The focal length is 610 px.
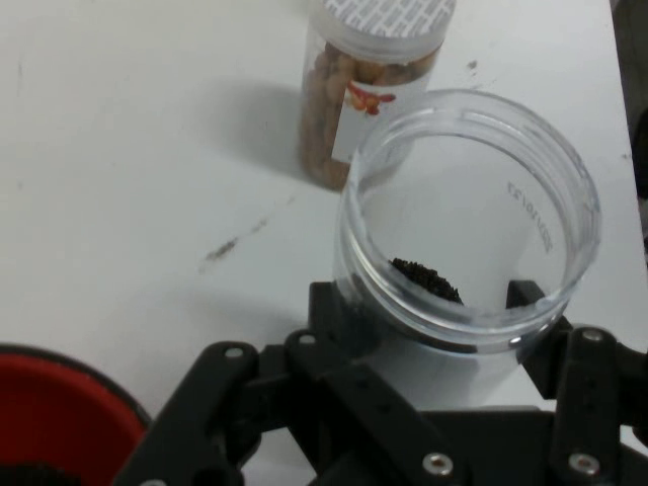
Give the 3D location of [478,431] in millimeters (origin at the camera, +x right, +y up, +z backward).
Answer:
(28, -35, -113)

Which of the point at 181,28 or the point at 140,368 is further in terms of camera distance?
the point at 181,28

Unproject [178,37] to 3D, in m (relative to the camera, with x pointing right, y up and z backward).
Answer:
(-0.096, 0.134, -0.405)

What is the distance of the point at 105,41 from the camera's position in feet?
1.300

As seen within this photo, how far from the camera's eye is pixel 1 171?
1.119 feet

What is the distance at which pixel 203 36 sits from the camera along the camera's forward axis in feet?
1.337

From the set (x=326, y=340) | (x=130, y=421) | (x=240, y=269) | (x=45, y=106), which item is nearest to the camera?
(x=326, y=340)

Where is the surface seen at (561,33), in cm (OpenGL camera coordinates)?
(17.2, 15.3, -45.1)

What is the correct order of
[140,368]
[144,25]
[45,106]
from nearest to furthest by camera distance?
[140,368]
[45,106]
[144,25]

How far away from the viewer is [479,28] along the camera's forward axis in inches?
17.47

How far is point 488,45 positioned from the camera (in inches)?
17.19

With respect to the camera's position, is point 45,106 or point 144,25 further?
point 144,25

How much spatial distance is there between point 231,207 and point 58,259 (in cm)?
9.4

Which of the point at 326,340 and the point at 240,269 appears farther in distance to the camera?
the point at 240,269

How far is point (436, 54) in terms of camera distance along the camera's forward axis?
28.3 centimetres

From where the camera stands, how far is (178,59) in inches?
15.58

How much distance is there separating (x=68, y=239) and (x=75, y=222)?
11 millimetres

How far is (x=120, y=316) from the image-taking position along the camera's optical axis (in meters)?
0.309

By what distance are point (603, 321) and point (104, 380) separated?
0.258 m

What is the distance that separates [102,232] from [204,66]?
0.435 ft

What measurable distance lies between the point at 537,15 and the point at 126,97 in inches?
11.86

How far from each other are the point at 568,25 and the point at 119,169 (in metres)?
0.336

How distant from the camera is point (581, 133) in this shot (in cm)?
40.5
